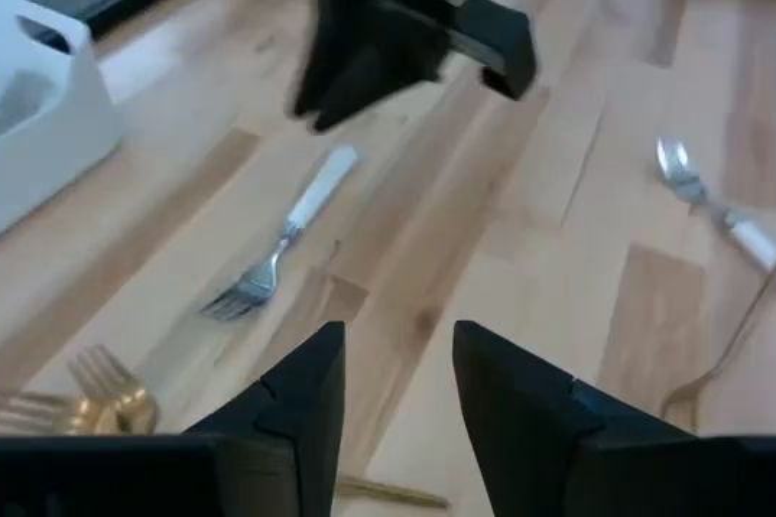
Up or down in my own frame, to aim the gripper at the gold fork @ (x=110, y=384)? down
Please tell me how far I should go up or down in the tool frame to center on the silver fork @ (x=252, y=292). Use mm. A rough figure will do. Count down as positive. 57
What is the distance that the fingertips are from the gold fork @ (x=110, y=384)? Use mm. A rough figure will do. 201
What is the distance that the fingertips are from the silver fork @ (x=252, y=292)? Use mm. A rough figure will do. 184
